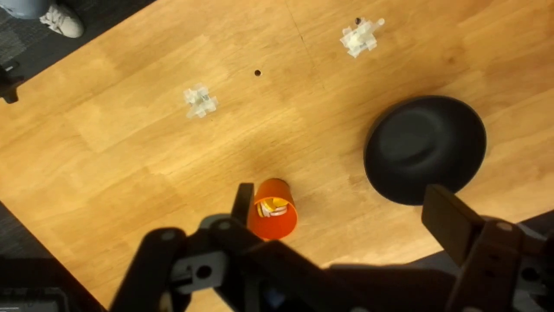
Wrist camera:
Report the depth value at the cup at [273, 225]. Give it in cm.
51.8 cm
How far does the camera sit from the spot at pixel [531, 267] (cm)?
11.3 cm
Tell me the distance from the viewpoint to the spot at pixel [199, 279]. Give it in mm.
114 mm
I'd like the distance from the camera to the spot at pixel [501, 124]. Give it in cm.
50.4 cm
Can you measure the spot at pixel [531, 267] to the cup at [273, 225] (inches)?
16.6 in
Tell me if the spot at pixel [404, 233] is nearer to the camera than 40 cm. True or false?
False
